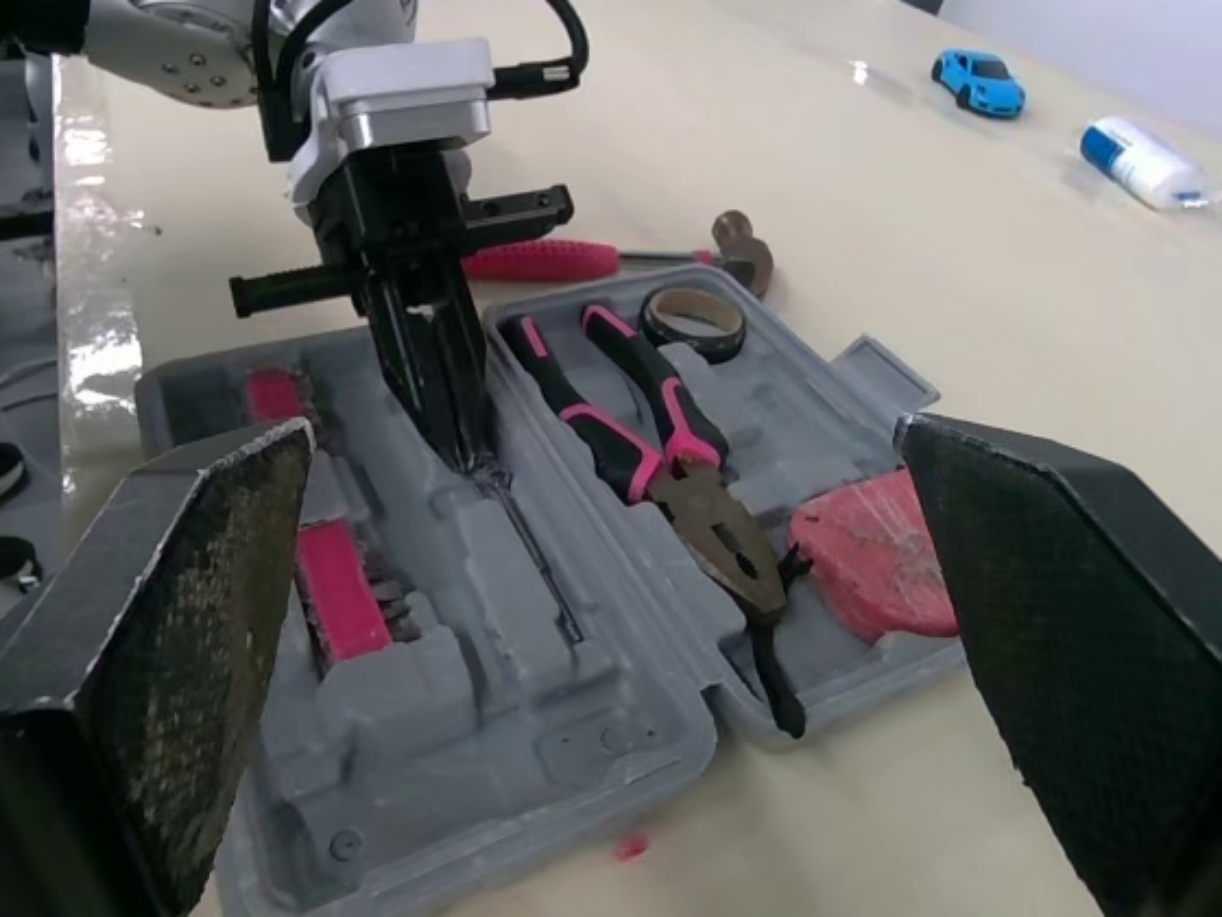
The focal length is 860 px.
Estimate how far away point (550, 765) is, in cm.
21.1
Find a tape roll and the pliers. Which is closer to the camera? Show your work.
Tape roll: pixel (666, 306), depth ≈ 36.7 cm
Pliers: pixel (681, 479), depth ≈ 28.2 cm
Depths: 28.2 < 36.7
Closer to the camera: pliers
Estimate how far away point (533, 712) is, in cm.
22.0
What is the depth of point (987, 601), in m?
0.084
